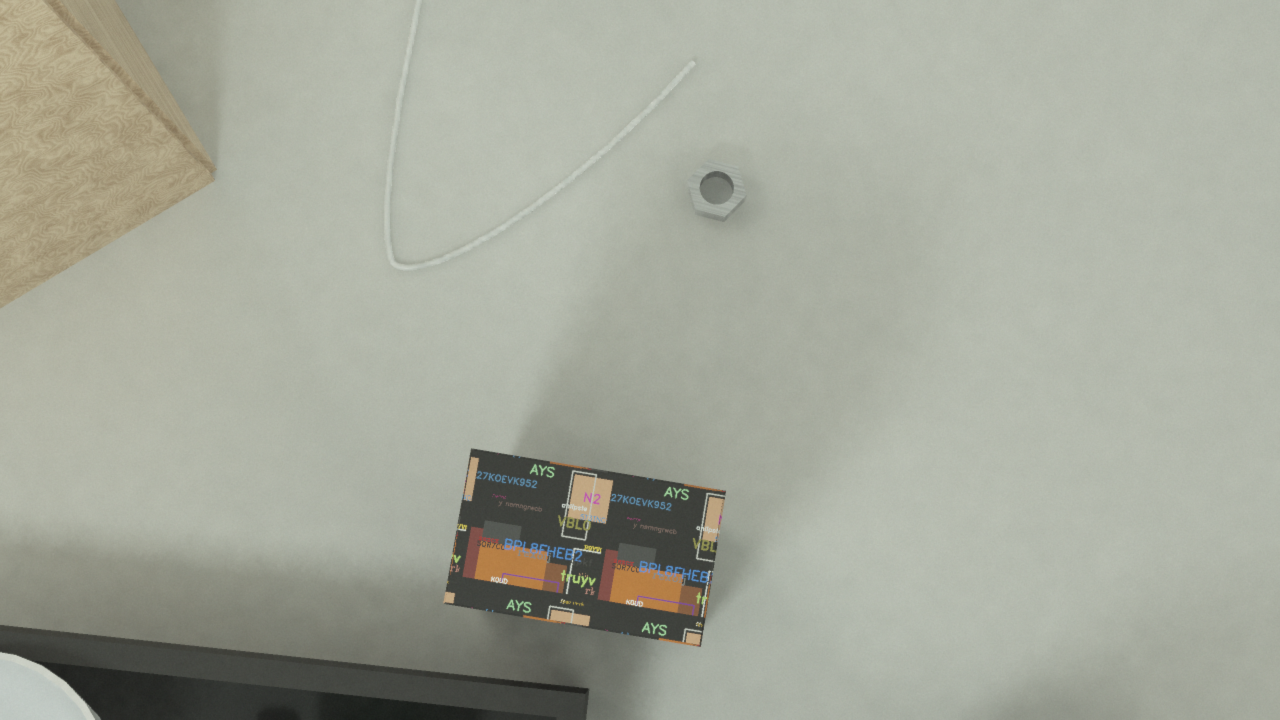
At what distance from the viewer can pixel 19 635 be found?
0.900 meters

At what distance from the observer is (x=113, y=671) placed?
969 millimetres

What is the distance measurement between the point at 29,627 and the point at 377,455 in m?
0.184

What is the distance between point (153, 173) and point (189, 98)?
0.079 m

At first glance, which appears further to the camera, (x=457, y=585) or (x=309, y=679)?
(x=309, y=679)

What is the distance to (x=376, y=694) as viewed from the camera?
896 mm

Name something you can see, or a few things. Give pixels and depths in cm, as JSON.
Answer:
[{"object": "box", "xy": [585, 547], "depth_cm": 80.3}]

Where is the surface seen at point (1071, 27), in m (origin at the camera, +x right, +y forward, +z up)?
(0.214, 1.012, 0.165)

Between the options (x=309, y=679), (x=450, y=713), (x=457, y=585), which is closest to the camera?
(x=457, y=585)

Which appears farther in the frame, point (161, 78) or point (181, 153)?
point (161, 78)

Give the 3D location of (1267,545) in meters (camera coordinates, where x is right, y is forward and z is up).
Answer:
(0.301, 0.980, -0.089)

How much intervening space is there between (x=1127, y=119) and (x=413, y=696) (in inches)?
17.52

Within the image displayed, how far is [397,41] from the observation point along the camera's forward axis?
101.1 centimetres

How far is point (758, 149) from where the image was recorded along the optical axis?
100.4 cm

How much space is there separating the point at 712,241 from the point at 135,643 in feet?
1.086

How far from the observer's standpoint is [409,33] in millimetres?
1010

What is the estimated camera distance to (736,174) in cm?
98.9

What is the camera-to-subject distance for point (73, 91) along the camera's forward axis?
80.1 cm
